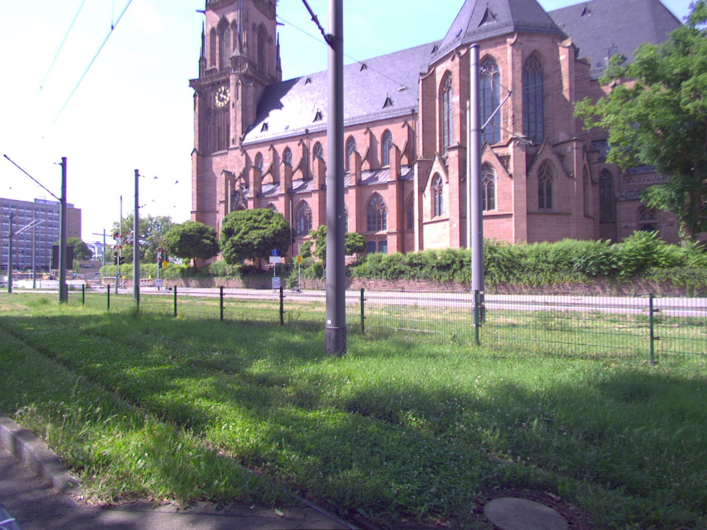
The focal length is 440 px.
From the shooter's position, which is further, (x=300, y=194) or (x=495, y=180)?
(x=300, y=194)

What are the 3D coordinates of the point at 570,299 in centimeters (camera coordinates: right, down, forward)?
(1205, 184, 2560)

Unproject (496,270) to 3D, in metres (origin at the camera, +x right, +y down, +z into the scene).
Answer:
(9.34, 0.36, 29.86)

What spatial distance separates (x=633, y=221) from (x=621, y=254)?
18.3m

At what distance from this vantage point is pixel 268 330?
1117cm

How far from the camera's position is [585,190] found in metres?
38.9

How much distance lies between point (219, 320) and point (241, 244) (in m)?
29.3

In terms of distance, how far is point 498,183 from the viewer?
36.1 metres

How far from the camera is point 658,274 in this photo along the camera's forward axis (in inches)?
984

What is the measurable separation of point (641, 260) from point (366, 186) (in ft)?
104

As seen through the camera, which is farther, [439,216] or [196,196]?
[196,196]

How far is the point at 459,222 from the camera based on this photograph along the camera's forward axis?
121 ft

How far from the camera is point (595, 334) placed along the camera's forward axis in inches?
414

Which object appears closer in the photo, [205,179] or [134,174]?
[134,174]

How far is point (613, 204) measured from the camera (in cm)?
4253

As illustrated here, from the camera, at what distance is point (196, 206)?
2730 inches

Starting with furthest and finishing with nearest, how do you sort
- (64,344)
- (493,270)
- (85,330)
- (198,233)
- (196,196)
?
1. (196,196)
2. (198,233)
3. (493,270)
4. (85,330)
5. (64,344)

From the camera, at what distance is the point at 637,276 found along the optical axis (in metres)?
25.5

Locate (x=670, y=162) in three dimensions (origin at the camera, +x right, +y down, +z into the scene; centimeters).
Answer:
(1995, -633, 2947)

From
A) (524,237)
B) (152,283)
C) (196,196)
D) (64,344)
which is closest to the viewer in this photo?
(64,344)

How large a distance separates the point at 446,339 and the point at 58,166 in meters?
21.3

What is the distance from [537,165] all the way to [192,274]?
38153 millimetres

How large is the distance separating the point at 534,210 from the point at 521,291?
31.5 ft
